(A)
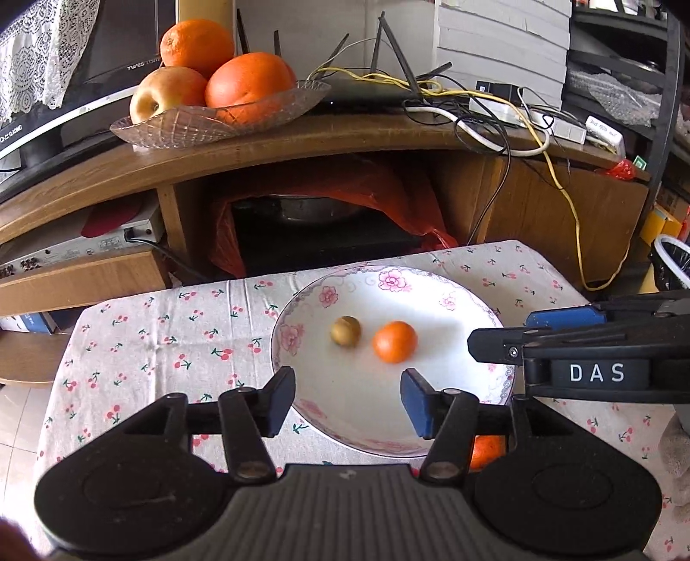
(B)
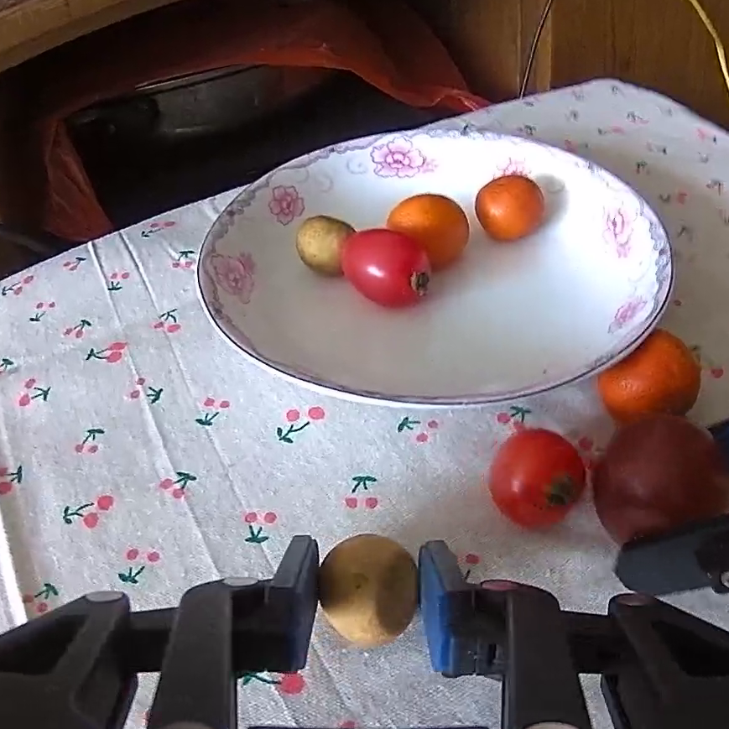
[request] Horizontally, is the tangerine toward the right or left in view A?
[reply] Left
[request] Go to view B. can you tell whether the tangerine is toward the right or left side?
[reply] Right
